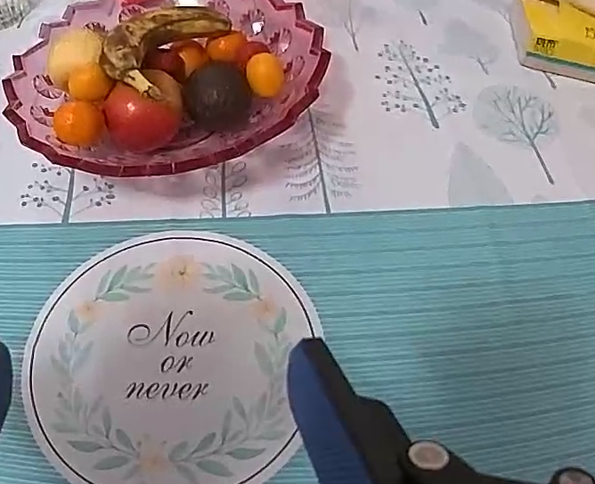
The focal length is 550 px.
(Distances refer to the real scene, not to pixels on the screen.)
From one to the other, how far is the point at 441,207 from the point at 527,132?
0.142 metres

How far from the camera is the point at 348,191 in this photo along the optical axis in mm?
439

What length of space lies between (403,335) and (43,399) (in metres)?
0.248

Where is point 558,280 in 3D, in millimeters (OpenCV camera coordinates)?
(211, 32, 398)

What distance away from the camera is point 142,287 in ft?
1.250

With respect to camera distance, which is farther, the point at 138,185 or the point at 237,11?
the point at 237,11

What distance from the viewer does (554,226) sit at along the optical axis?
42.6 centimetres

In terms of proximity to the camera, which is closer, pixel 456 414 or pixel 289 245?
pixel 456 414

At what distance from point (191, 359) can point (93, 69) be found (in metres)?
0.239

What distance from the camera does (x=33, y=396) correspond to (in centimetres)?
32.6

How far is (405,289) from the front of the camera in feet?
1.280

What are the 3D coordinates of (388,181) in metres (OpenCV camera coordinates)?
(0.077, -0.048, 0.445)

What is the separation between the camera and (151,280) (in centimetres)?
38.4

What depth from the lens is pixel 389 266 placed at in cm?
40.1

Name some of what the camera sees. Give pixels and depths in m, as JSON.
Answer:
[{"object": "printed circle", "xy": [173, 376], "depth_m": 0.345}, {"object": "pink bowl", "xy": [289, 108], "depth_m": 0.393}, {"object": "banana", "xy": [166, 31], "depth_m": 0.429}]

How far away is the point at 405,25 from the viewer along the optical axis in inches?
22.63

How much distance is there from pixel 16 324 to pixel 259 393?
0.183 metres
